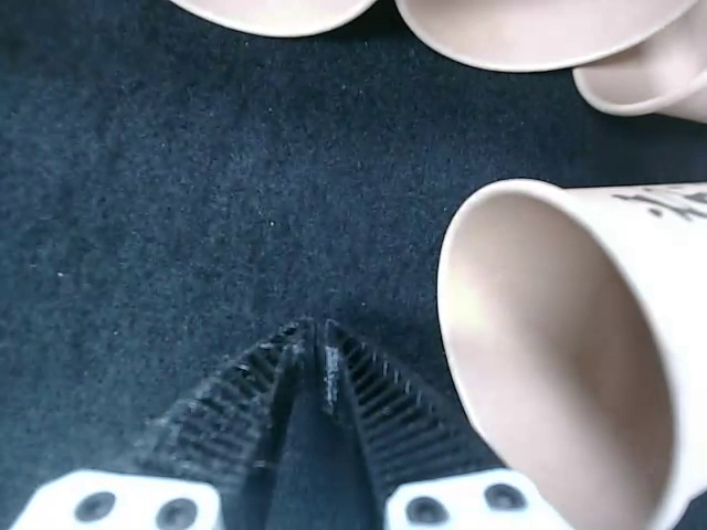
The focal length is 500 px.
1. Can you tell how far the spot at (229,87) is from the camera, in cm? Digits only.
13.5
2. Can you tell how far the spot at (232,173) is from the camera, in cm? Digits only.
13.4
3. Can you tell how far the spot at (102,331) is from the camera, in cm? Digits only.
12.9
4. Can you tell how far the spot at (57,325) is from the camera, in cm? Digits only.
12.8
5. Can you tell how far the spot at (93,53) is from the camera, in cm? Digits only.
13.1
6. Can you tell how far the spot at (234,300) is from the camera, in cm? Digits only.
13.2
